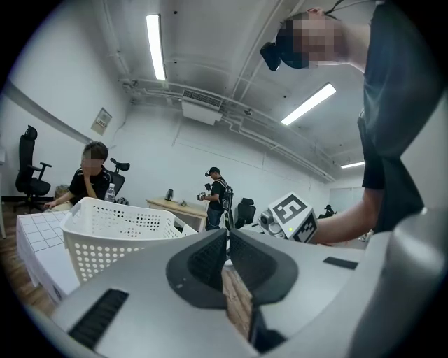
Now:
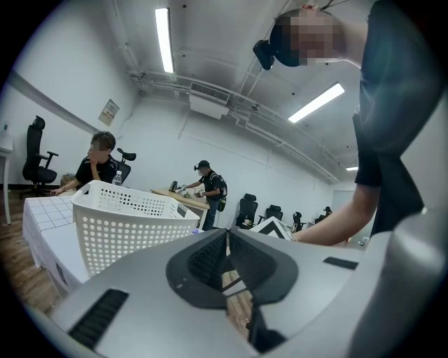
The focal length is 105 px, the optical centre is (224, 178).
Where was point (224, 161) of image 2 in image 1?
[219, 166]
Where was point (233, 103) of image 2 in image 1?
[226, 108]
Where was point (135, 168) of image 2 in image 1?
[130, 178]
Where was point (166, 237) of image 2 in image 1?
hidden
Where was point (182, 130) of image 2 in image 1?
[176, 137]
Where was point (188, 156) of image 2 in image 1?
[183, 163]
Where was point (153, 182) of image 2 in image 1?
[149, 191]
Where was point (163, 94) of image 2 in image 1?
[156, 101]
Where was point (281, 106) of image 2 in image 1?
[274, 109]
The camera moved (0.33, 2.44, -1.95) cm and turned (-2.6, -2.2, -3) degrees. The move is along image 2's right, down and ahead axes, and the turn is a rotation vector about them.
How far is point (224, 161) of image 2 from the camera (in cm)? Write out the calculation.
Match in image 1: (219, 166)
Lens distortion: small
Corrected for the turn = (219, 166) rotated by (2.6, 2.2, 3) degrees = (224, 161)
Parallax in x = 224 - 224 = 0 px, too small to triangulate
Depth by eye ≈ 289.5 cm
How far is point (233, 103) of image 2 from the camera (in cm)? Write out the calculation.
Match in image 1: (226, 108)
Lens distortion: too large to triangulate
Depth by eye ≈ 246.5 cm
